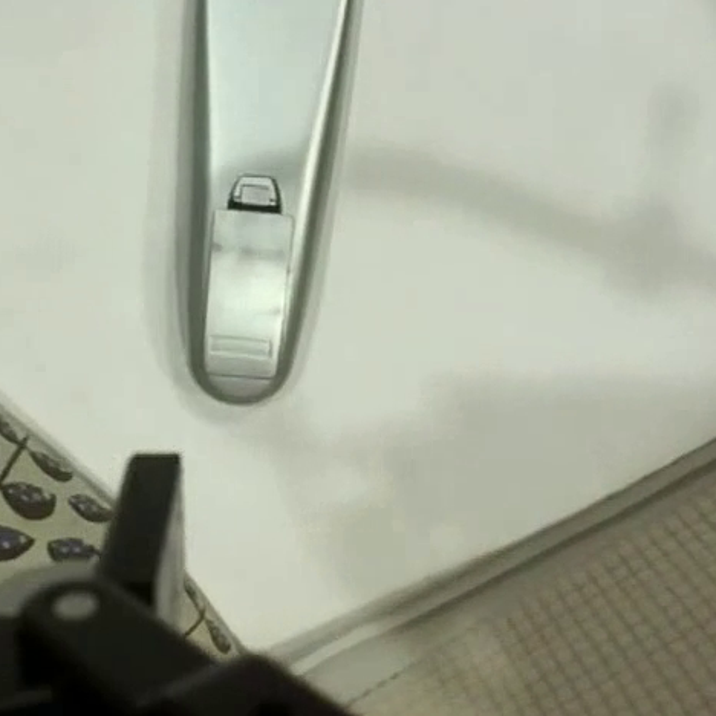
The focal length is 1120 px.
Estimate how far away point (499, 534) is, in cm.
41.0
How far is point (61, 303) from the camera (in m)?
0.365
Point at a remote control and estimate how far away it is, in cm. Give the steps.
Pixel: (273, 39)
Edges: (187, 120), (338, 130)
Apparent span = √((338 − 187)² + (130 − 120)²) = 151 px
Real span ≈ 4.6 cm
Distance = focal length × real span / apparent span = 1120 × 4.6 / 151 = 34.1 cm
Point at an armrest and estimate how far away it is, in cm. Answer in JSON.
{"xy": [641, 618], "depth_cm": 37.6}
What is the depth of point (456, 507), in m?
0.404
